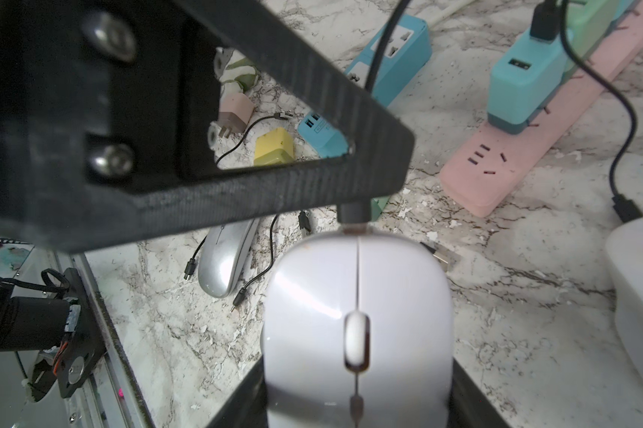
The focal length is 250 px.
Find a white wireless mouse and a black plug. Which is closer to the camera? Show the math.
White wireless mouse: pixel (357, 344), depth: about 6.9 cm
Black plug: pixel (545, 22), depth: about 13.6 cm
Comparison: 6.9 < 13.6
Answer: white wireless mouse
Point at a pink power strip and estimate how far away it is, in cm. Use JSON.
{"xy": [497, 157], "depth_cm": 17.8}
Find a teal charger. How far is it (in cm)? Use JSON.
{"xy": [527, 72], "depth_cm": 14.4}
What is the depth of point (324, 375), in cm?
7.0
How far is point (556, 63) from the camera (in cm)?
14.5
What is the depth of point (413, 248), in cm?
7.4
